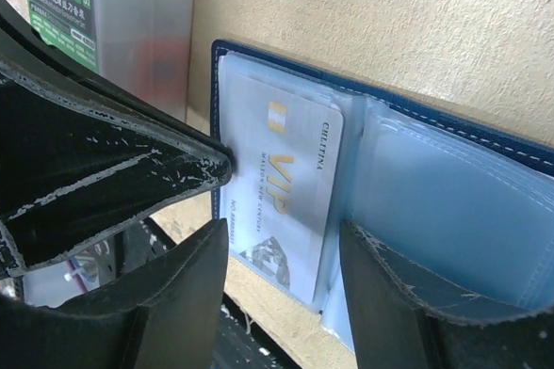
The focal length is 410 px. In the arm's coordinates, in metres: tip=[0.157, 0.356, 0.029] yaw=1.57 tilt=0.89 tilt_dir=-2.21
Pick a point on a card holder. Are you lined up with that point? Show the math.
Card holder: pixel (505, 213)
Spot straight below the gripper: (303, 222)
Error right in the image ≈ 0.068 m
Error up in the image ≈ 0.028 m
Image right, in the arm's axes = (cos(yaw), sin(yaw)) = (cos(1.57), sin(1.57)) = (0.001, 1.000)
Image up, in the arm's axes = (-sin(yaw), cos(yaw)) = (-1.000, 0.001)
Move = error right × image right + error up × image up = 0.068 × (0.001, 1.000) + 0.028 × (-1.000, 0.001) = (-0.028, 0.068) m
Target = tip + move = (0.157, 0.356) + (-0.028, 0.068) = (0.129, 0.424) m
Length of the move = √((-0.028)² + 0.068²) = 0.074 m
Lined up (within 0.02 m)? 0.074 ≥ 0.02, so no
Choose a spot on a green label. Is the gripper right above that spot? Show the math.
Green label: pixel (58, 1)
Spot straight below the gripper: (303, 222)
Error right in the image ≈ -0.111 m
Error up in the image ≈ 0.082 m
Image right, in the arm's axes = (cos(yaw), sin(yaw)) = (cos(1.57), sin(1.57)) = (0.001, 1.000)
Image up, in the arm's axes = (-sin(yaw), cos(yaw)) = (-1.000, 0.001)
Move = error right × image right + error up × image up = -0.111 × (0.001, 1.000) + 0.082 × (-1.000, 0.001) = (-0.082, -0.111) m
Target = tip + move = (0.157, 0.356) + (-0.082, -0.111) = (0.075, 0.245) m
Length of the move = √((-0.082)² + (-0.111)²) = 0.138 m
Lined up (within 0.02 m)? 0.138 ≥ 0.02, so no
